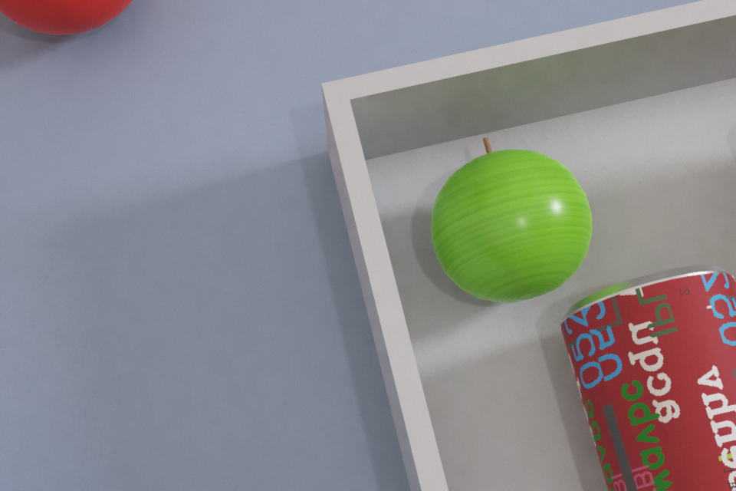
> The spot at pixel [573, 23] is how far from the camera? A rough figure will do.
58 centimeters
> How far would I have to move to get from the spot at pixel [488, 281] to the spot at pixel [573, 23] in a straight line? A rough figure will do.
16 centimeters
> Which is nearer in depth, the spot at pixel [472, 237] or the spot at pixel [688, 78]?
the spot at pixel [472, 237]
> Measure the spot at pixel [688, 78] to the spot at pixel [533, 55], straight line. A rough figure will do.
10 centimeters
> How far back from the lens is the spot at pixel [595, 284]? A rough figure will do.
54 centimeters
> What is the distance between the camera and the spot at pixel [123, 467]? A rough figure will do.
52 centimeters
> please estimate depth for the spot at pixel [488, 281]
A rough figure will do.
49 centimeters
